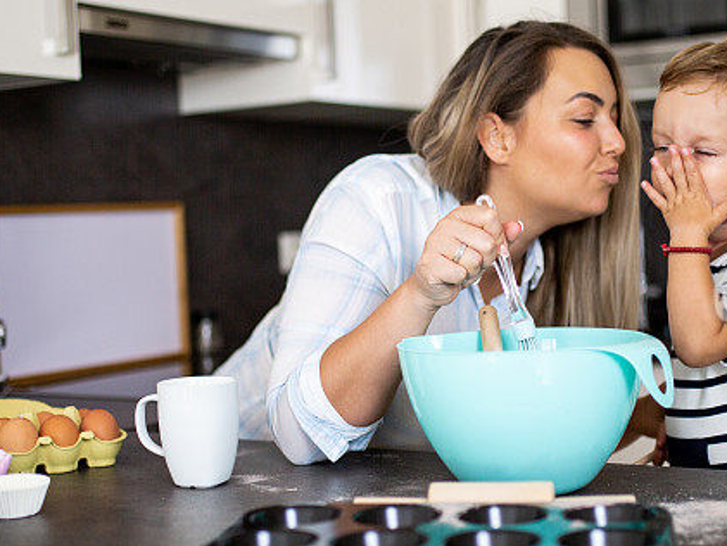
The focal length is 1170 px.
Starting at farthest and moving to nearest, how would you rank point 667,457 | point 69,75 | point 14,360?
point 14,360, point 69,75, point 667,457

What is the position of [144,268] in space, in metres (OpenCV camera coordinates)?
(-0.47, -0.01, 2.56)

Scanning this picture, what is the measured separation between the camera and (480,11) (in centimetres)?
285

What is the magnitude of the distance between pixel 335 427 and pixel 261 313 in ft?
5.31

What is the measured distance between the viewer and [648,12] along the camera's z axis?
2673 millimetres

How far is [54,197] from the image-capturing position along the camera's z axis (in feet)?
7.73

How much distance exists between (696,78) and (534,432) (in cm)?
68

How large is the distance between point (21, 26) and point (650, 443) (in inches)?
55.5

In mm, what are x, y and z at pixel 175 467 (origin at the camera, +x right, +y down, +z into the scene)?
(-186, 192, 1163)

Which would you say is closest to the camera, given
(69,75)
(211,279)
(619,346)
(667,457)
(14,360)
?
(619,346)

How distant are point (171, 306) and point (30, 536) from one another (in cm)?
164

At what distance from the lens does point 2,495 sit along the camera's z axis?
3.48ft

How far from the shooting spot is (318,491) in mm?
1130

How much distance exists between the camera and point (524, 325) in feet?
3.88

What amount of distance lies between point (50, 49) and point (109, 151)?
2.01 ft

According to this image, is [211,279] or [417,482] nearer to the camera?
[417,482]

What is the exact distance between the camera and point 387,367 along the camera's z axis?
1265mm

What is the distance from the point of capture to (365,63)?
101 inches

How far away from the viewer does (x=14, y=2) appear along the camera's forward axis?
1.83m

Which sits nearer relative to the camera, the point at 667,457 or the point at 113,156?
the point at 667,457

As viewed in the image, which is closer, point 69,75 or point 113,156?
point 69,75

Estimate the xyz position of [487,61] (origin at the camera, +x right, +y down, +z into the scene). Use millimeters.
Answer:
(172, -292, 1617)

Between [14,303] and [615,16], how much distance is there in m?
1.48
